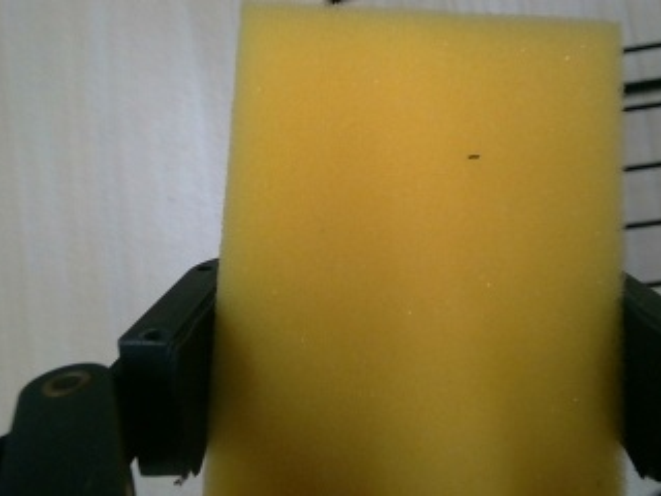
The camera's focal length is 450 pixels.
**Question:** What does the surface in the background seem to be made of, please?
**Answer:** Light-coloured wood or wood laminate

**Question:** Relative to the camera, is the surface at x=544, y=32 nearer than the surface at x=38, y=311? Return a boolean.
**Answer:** True

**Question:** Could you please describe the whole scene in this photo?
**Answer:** A black gripper is holding a rectangular yellow sponge, which fills most of the view. Behind it is a pale surface with a light wood-like look, and several thin black lines or bars show at the right edge.

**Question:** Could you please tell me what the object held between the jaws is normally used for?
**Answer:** Cleaning, wiping or scrubbing

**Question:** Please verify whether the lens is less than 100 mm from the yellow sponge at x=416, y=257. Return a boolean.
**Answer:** True

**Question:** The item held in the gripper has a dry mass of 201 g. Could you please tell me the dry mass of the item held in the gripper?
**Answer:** 201 g

